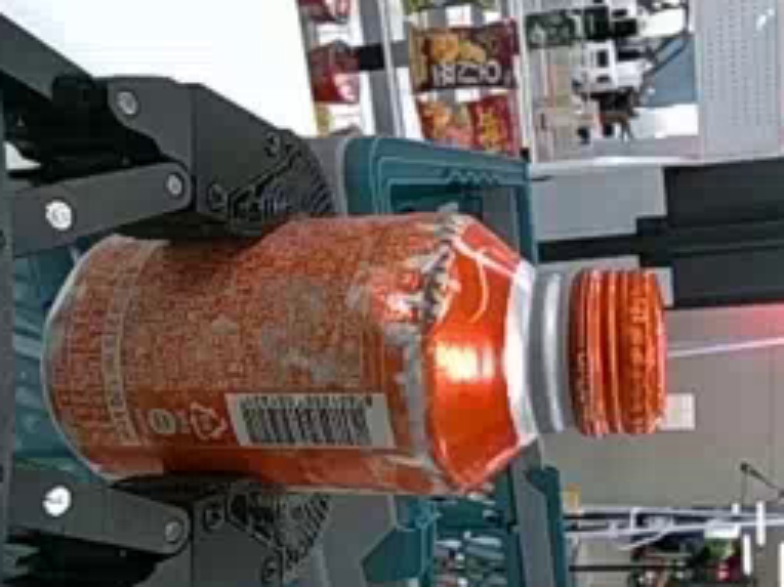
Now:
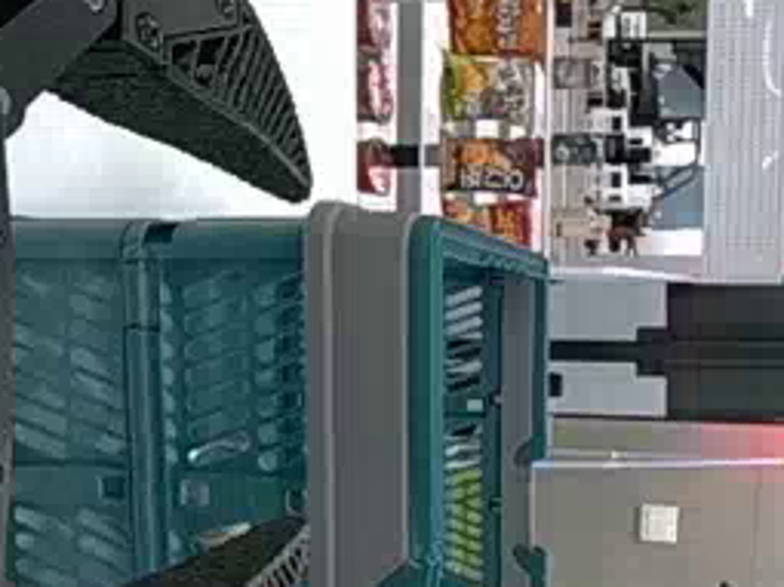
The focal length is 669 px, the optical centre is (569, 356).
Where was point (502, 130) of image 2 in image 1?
[474, 16]
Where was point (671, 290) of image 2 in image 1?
[668, 175]
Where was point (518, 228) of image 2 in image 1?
[500, 125]
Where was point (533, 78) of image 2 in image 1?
out of view
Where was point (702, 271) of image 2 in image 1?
[700, 152]
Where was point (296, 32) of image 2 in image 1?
out of view
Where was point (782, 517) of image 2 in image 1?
out of view
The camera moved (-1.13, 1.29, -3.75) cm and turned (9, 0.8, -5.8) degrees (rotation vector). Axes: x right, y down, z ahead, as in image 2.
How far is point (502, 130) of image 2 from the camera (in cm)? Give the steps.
In image 1: (474, 16)
Lens distortion: small
Without the rotation = (474, 16) rotated by (-9, -0.8, 5.8) degrees = (498, 131)
Shift in x = 498 - 502 = -4 px, too small to triangulate
Depth by eye ≈ 158.5 cm
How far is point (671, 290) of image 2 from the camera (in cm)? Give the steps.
In image 1: (668, 175)
Lens distortion: small
Without the rotation = (668, 175) rotated by (-9, -0.8, 5.8) degrees = (668, 294)
Shift in y = 294 - 290 = 4 px, too small to triangulate
Depth by eye ≈ 159.7 cm
